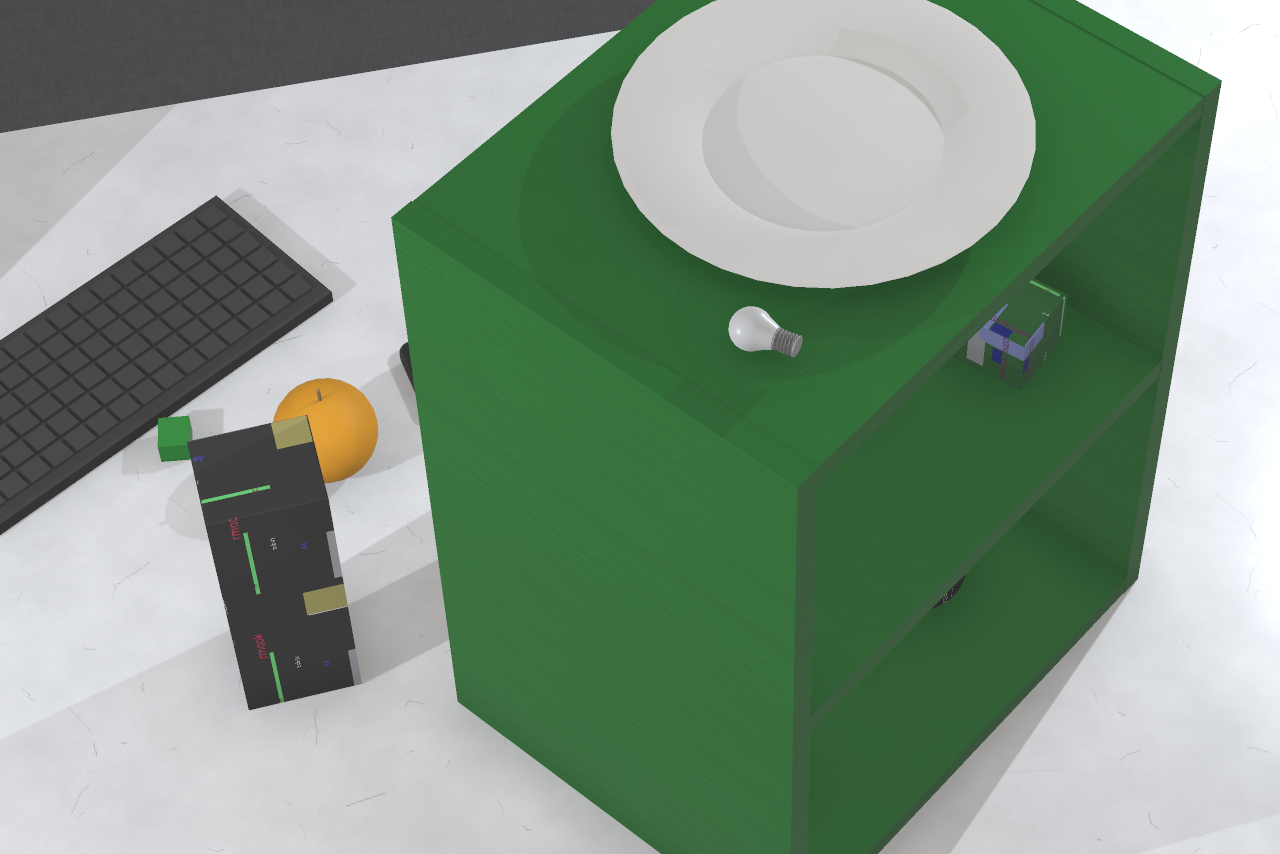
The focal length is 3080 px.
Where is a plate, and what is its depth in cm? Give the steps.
Position in the image: (823, 138)
Edge pixels: (612, 144), (1035, 144)
Size in the image = 1035 − 612 = 423 px
True size ≈ 22.1 cm
Depth = focal length × true size ÷ size in the image = 3080 × 22.1 ÷ 423 = 160.9 cm
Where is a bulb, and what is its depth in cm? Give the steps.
Position in the image: (761, 332)
Edge pixels: (729, 325), (800, 335)
Size in the image = √((800 − 729)² + (335 − 325)²) = 72 px
True size ≈ 3.6 cm
Depth = focal length × true size ÷ size in the image = 3080 × 3.6 ÷ 72 = 154.0 cm
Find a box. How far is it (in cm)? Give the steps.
Position in the image: (276, 560)
Edge pixels: (217, 576), (337, 549)
Size in the image = √((337 − 217)² + (576 − 549)²) = 123 px
True size ≈ 7.3 cm
Depth = focal length × true size ÷ size in the image = 3080 × 7.3 ÷ 123 = 182.8 cm
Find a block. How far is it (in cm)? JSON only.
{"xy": [174, 438], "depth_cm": 208.5}
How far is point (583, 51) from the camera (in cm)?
232.6
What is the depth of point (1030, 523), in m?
2.02
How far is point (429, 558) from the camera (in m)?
2.04
